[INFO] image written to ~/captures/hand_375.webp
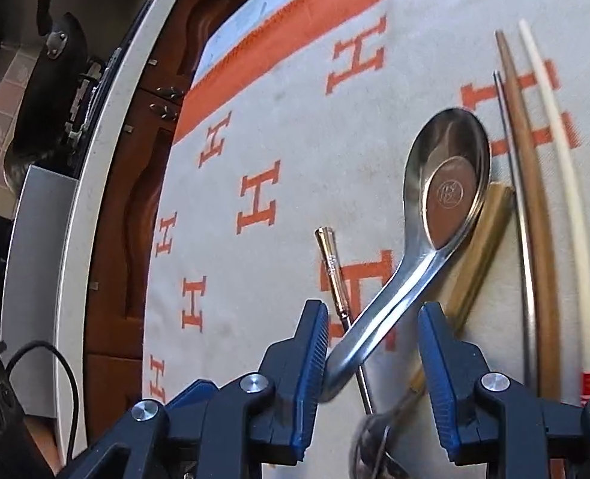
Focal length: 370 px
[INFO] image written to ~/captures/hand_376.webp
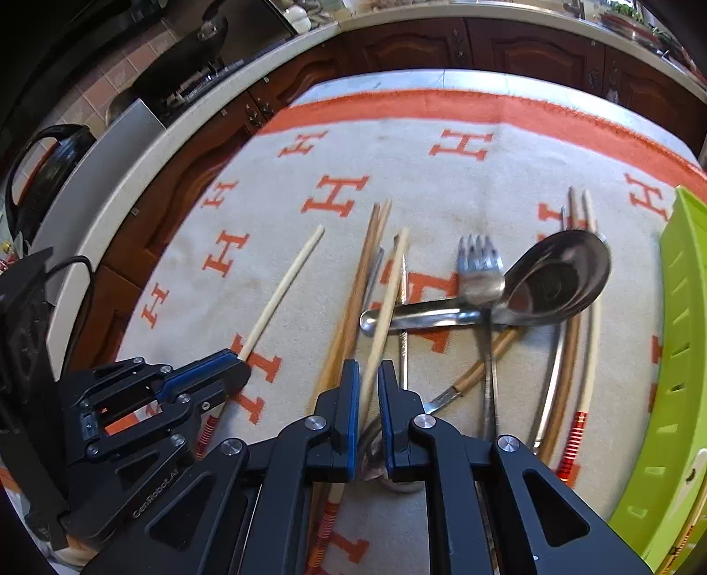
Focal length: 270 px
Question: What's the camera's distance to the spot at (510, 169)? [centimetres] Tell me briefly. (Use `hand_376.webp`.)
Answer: It's roughly 16.3 cm from the lens.

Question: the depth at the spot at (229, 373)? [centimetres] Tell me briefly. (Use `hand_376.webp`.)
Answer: Somewhere near 14.2 cm.

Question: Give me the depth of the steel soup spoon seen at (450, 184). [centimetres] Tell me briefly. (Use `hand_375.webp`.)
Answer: That's 13.1 cm.

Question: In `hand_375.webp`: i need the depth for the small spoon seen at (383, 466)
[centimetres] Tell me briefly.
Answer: Somewhere near 12.7 cm.

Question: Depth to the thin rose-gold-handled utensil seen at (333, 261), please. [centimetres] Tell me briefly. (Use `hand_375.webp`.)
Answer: Estimated at 18.0 cm.

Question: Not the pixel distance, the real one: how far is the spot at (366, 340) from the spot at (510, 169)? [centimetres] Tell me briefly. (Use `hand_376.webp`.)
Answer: 16.2 cm or so.

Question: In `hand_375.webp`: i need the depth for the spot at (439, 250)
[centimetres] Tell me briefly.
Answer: About 12.6 cm from the camera.

